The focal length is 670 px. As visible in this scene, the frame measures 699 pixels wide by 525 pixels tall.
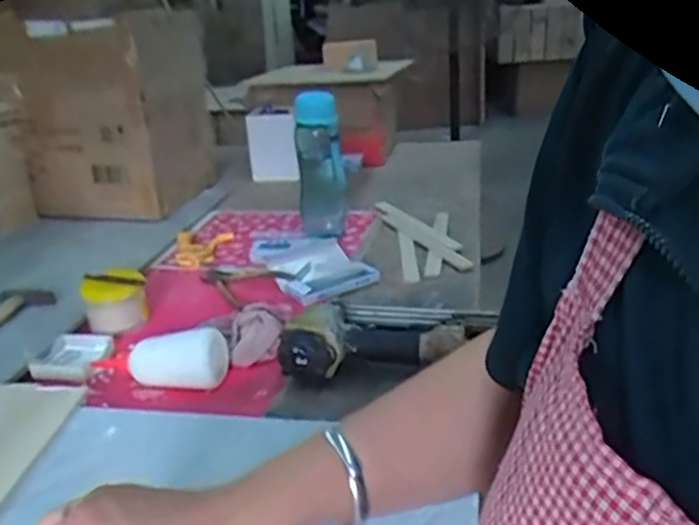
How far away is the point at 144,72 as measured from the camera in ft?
3.919

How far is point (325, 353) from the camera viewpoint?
706 millimetres

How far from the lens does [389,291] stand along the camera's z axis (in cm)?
93.5

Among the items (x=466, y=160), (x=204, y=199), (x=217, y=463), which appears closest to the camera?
(x=217, y=463)

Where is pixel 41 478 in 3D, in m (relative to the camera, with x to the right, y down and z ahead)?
(-0.269, 0.189, 0.590)

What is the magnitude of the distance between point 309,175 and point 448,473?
0.819 m

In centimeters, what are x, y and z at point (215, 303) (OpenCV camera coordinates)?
(-19.8, 6.0, 99.7)

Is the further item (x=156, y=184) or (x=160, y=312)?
(x=156, y=184)

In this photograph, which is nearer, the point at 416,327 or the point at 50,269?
the point at 416,327

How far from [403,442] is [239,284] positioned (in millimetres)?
613

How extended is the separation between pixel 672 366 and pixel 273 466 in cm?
25.4

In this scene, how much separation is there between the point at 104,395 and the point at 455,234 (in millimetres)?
627

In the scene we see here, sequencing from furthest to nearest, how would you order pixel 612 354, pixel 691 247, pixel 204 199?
pixel 204 199, pixel 612 354, pixel 691 247

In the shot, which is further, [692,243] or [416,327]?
[416,327]

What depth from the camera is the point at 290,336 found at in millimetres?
703

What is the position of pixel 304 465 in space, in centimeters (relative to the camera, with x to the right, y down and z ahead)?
(-2.6, 11.6, 38.6)

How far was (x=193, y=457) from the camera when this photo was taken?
0.606 meters

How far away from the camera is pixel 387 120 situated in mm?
1650

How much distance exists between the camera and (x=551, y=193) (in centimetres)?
29.0

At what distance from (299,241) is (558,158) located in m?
0.845

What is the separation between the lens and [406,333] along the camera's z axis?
74.6 centimetres

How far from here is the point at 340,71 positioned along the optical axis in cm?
161.7

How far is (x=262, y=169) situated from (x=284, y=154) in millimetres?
65
